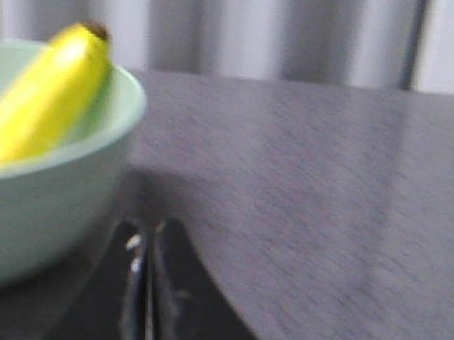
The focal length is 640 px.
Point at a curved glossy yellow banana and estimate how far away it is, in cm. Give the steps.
Position in the image: (30, 107)
Edges: (4, 93), (56, 146)
Size in the image = √((56 − 4)² + (146 − 93)²) = 74 px
Physical size ≈ 4.4 cm
Depth = focal length × physical size / size in the image = 640 × 4.4 / 74 = 38.1 cm
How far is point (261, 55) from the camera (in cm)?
67.4
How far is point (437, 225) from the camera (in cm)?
40.5
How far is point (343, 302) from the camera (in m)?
0.331
